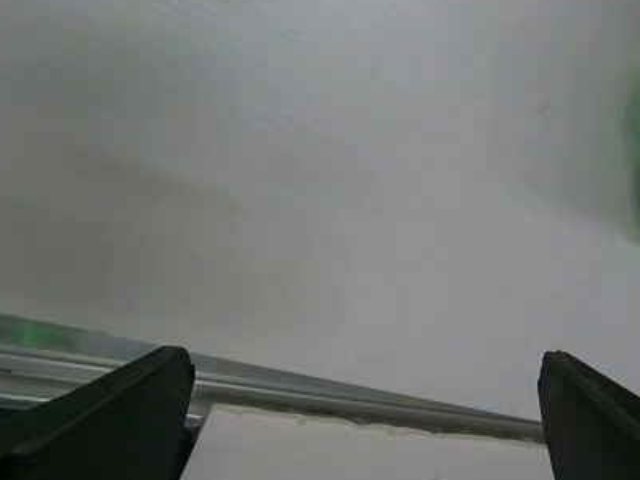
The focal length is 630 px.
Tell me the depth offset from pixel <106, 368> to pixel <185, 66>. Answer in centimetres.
Something like -7.2 cm.

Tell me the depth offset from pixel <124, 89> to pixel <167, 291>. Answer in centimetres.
Something like 5.4 cm.

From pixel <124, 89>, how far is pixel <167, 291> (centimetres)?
Straight line: 10.4 cm.

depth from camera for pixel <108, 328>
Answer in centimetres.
33.5 cm, roughly.

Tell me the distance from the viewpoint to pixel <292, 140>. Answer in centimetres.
About 30.7 cm from the camera.

